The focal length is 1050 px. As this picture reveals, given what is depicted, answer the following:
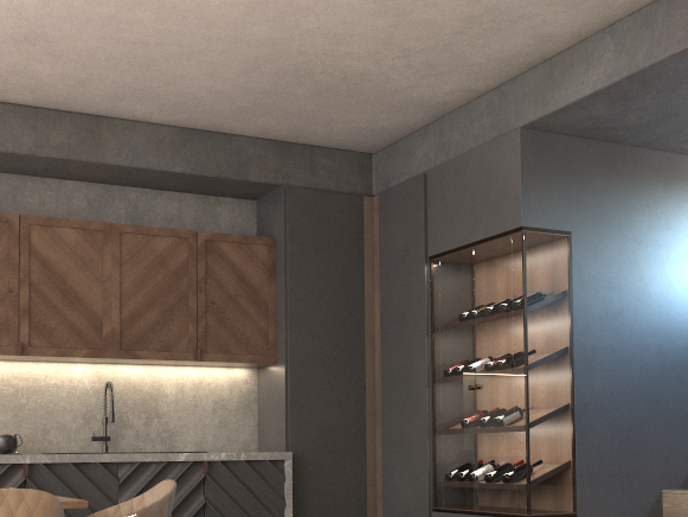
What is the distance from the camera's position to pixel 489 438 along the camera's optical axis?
19.7ft

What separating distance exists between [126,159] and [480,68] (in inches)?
90.4

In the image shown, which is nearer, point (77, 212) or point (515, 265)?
point (515, 265)

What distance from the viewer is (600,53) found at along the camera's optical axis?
5.44m

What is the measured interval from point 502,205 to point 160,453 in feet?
8.37

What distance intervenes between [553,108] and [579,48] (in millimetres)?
335

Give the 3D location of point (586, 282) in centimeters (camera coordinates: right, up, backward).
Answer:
(140, -14, -606)

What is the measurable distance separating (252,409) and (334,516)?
0.98 m

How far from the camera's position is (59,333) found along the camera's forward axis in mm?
6488

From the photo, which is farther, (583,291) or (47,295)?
(47,295)

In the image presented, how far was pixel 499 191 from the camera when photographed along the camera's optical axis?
6138 millimetres

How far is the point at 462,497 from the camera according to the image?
20.4 ft

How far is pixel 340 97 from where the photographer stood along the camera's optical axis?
6427mm

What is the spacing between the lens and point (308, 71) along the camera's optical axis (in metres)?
6.00

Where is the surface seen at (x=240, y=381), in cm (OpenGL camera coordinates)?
(-73, -86, -734)

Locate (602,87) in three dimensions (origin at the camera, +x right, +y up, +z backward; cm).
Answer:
(130, 85, -541)

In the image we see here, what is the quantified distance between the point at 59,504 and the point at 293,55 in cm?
301

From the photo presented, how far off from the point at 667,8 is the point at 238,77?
7.69 feet

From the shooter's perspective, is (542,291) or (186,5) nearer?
(186,5)

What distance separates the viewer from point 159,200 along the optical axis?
23.9 ft

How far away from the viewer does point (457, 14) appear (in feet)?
17.3

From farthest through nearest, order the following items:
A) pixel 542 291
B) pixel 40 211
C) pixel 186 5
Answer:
1. pixel 40 211
2. pixel 542 291
3. pixel 186 5

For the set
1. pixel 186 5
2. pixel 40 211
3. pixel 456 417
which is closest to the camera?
pixel 186 5
